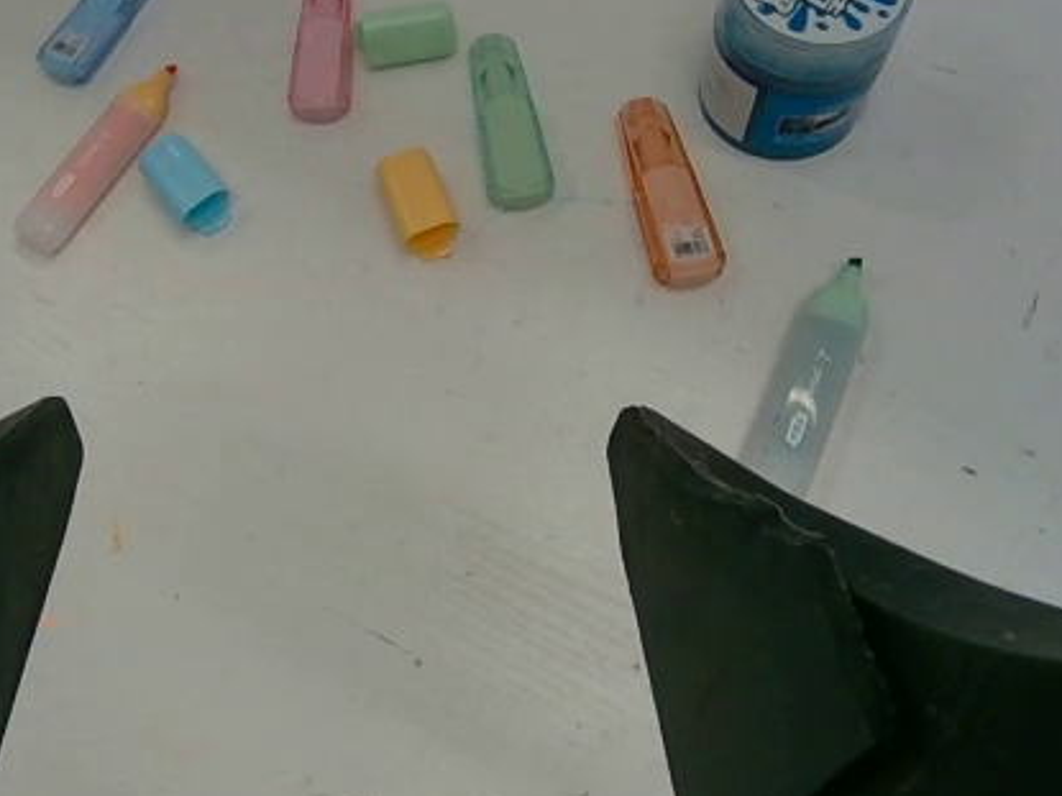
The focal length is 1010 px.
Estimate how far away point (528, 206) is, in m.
0.41
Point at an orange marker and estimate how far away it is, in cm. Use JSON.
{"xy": [676, 221], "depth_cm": 38.3}
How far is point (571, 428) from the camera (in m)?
0.37
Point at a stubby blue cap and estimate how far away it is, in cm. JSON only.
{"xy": [193, 195], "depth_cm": 41.3}
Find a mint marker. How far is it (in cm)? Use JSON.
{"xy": [825, 339], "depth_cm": 35.7}
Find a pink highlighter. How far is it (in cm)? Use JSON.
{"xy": [323, 55], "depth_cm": 44.0}
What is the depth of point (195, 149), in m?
0.43
